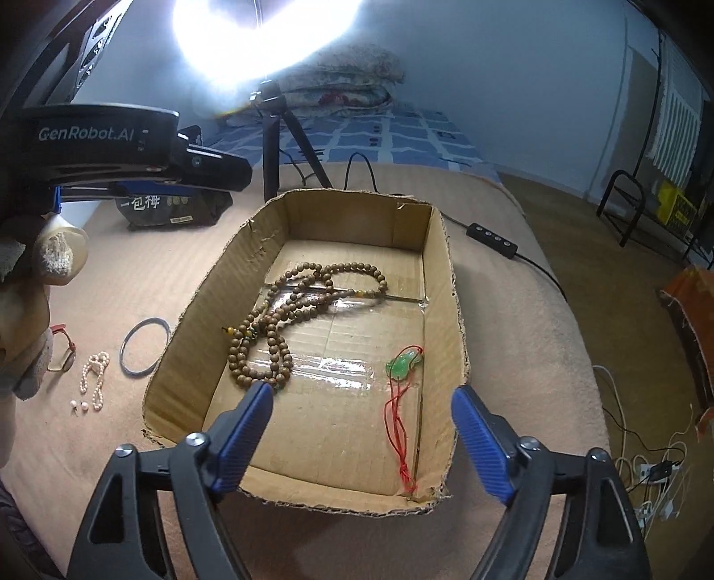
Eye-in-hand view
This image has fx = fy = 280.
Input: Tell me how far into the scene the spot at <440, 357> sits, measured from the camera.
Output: Roughly 0.173 meters
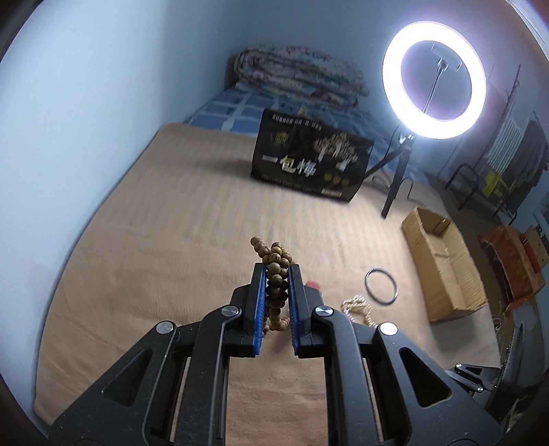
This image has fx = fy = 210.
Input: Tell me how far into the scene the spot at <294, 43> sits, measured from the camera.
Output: Roughly 1.124 meters
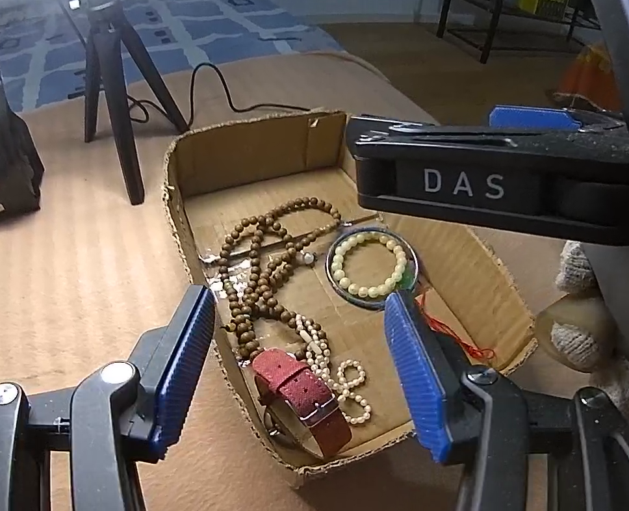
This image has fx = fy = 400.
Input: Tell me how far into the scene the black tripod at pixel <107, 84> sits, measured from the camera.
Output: Roughly 0.284 meters
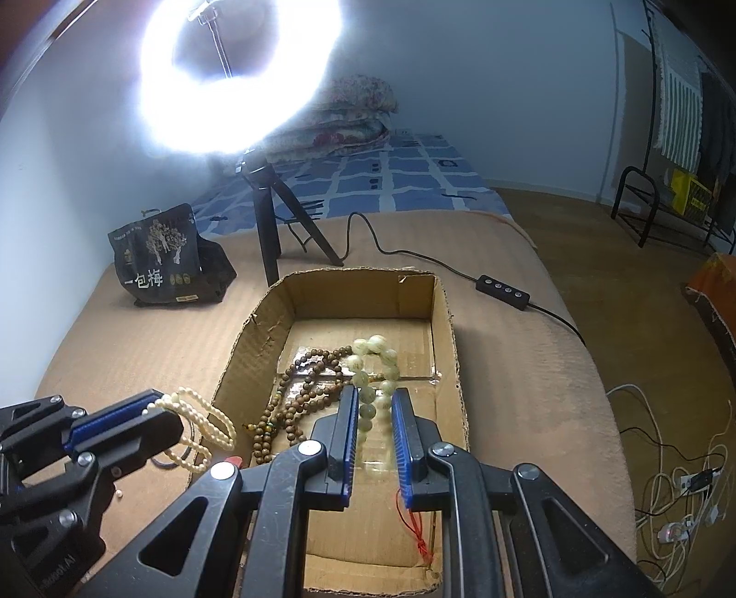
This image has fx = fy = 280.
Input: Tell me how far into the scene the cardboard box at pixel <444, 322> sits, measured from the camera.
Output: Roughly 0.233 meters
